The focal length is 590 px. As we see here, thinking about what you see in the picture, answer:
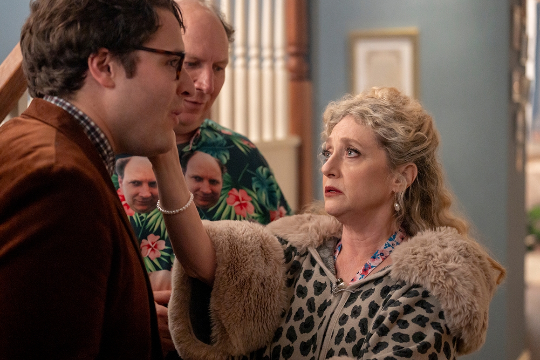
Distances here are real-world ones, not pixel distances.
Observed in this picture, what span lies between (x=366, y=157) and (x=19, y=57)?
95 cm

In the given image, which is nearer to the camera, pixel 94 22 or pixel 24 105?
pixel 94 22

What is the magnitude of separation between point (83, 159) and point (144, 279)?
10.4 inches

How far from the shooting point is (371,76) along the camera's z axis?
4.04 meters

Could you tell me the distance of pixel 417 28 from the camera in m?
3.85

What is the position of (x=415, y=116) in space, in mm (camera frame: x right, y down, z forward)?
(387, -169, 1570)

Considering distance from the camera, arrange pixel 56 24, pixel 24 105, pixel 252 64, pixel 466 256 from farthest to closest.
pixel 252 64
pixel 24 105
pixel 466 256
pixel 56 24

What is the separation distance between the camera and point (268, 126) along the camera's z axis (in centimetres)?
352

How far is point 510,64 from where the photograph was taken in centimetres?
356

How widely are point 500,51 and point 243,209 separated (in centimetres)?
237

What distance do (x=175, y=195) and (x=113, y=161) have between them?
0.85 feet

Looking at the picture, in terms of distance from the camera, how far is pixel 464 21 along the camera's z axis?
11.9ft

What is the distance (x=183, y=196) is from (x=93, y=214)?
0.45m

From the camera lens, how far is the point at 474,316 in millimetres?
1311

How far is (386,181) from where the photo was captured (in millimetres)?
1547

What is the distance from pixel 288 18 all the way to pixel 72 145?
310 cm

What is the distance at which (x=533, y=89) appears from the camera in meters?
8.65

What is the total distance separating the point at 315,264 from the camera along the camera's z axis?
1.59 meters

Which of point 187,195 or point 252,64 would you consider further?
point 252,64

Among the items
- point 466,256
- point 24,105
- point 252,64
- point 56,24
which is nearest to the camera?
point 56,24

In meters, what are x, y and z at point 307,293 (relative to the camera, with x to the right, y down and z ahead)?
(0.10, 0.30, 1.54)

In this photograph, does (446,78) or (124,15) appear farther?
(446,78)

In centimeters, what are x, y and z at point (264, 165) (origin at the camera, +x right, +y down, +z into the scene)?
(-2, -5, 199)
